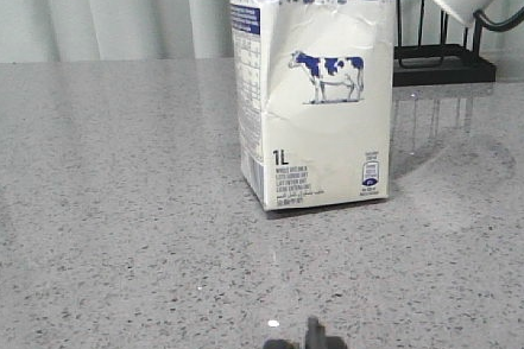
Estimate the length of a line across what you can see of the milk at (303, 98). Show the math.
True span ≈ 8.6 cm
Edge pixels: (238, 98), (392, 98)
Span in the image = 392 − 238 = 154 px
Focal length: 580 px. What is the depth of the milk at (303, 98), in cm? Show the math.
Distance from the camera = focal length × true span ÷ span in the image = 580 × 8.6 ÷ 154 = 32.4 cm
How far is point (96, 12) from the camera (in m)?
0.713
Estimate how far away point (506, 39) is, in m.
0.757
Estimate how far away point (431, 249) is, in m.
0.290
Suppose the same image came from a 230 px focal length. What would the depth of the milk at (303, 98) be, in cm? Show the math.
Distance from the camera = focal length × true span ÷ span in the image = 230 × 8.6 ÷ 154 = 12.8 cm
